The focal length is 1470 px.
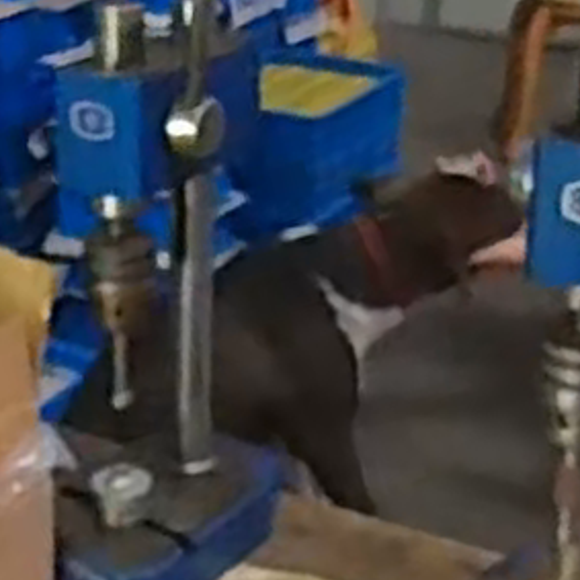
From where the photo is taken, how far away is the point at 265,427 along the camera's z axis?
185.9 centimetres

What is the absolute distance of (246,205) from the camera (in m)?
2.58

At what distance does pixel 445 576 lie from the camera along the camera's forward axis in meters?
1.06

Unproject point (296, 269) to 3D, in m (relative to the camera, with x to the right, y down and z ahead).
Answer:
(0.007, -0.026, 1.802)

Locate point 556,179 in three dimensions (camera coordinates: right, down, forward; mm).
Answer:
(135, -57, 753)

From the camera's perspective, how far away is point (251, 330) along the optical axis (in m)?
1.82

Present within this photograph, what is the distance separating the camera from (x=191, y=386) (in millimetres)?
1048

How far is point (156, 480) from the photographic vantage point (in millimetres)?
1051

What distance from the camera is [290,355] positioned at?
1.83 meters

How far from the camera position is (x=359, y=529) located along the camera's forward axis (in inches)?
42.68

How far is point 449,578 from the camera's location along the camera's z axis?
3.495ft

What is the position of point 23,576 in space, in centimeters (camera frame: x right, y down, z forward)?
(-16.8, 18.0, 93.1)
